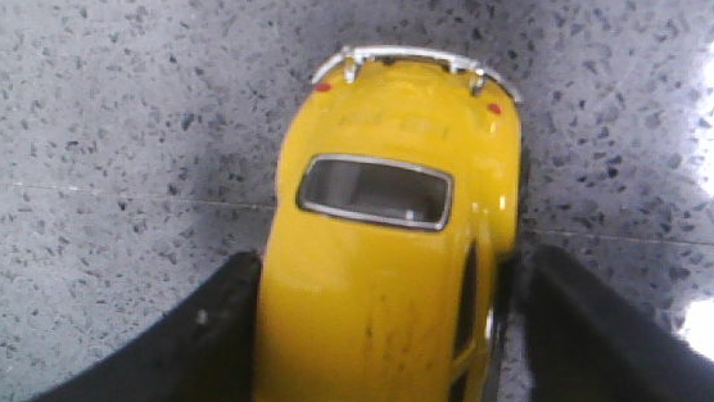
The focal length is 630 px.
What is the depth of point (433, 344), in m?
0.095
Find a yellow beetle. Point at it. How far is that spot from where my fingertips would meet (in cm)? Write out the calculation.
Where the fingertips would meet: at (391, 326), depth: about 11.6 cm
Yellow beetle: at (391, 239), depth: about 9.4 cm
Ahead = object depth - fingertip depth = 9.4 - 11.6 = -2.2 cm
Right of the fingertips: about 0.0 cm
Down from the fingertips: about -1.9 cm
Distance = sqrt(ahead^2 + right^2 + down^2) = sqrt((-2.2)^2 + 0.0^2 + (-1.9)^2) = 2.9 cm
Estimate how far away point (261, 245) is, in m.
0.142
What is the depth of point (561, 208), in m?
0.123
